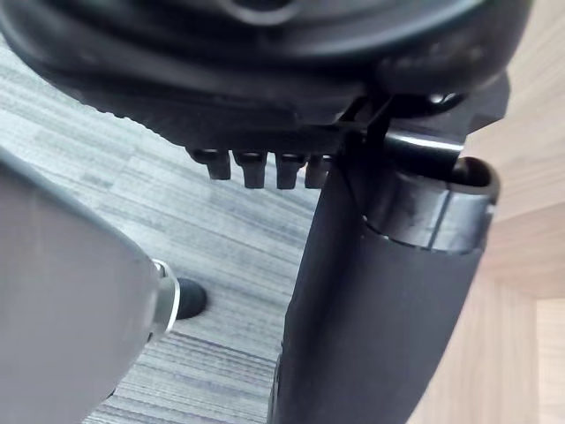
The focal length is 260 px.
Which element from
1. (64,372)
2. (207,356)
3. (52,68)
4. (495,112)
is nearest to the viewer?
(52,68)

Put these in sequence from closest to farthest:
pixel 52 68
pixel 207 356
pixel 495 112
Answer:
pixel 52 68
pixel 495 112
pixel 207 356

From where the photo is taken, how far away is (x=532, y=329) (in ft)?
2.089

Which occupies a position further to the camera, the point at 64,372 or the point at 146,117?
the point at 64,372

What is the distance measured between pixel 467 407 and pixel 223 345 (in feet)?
1.651

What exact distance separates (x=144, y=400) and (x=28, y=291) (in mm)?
453

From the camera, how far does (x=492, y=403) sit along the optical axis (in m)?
0.549

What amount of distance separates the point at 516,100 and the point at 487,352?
539mm

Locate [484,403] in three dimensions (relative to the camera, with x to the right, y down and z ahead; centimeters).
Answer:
(39.5, 36.7, 54.4)

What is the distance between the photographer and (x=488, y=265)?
0.542 meters

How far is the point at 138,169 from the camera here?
1.727 ft

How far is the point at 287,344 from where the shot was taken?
68mm

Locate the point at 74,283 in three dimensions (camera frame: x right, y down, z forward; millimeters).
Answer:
(-87, 23, 106)

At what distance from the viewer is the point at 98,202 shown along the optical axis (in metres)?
0.487

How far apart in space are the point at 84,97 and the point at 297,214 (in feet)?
1.828

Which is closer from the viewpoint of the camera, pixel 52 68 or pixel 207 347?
pixel 52 68

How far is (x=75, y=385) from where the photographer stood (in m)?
0.124

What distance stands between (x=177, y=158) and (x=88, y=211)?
49.4cm

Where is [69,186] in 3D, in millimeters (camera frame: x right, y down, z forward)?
(-407, -71, 480)

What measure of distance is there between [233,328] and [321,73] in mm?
516

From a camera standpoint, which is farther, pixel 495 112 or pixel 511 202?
pixel 511 202

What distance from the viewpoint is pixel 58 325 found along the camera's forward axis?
0.340 feet

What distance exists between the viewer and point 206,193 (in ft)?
1.819
